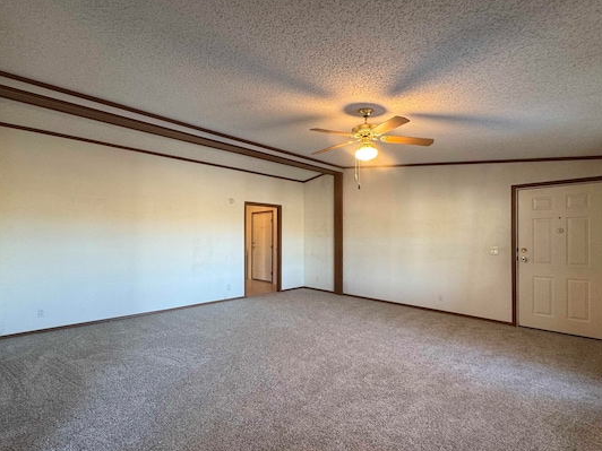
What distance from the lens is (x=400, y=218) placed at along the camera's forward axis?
5.69 meters

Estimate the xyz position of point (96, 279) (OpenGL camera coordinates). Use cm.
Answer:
(-300, -81, -452)

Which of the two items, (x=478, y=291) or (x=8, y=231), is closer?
(x=8, y=231)

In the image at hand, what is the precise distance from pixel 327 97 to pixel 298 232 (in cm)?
489

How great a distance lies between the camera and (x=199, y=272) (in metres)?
5.69

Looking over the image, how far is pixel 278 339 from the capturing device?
3.85 m

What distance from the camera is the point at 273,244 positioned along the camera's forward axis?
742 cm

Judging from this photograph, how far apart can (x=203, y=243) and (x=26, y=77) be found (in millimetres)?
3534

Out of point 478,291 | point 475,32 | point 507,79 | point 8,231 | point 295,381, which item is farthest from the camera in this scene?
point 478,291

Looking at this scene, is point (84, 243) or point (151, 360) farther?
point (84, 243)

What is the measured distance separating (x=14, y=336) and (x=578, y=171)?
7602 mm

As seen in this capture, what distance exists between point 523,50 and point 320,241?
5520 millimetres

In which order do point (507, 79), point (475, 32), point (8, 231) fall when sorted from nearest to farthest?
point (475, 32), point (507, 79), point (8, 231)

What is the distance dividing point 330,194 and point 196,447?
5616 mm

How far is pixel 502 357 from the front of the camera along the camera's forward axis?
3293 mm

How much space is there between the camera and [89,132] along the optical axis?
4174 millimetres

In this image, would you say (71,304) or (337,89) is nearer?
(337,89)

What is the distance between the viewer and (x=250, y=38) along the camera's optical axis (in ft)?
6.61

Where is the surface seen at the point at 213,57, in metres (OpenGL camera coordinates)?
(-0.62, 1.19, -2.24)

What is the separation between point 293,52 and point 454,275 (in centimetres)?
435

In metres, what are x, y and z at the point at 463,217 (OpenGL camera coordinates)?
(2.65, 0.12, -4.95)

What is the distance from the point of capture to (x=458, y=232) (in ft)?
16.4

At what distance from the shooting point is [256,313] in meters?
5.10
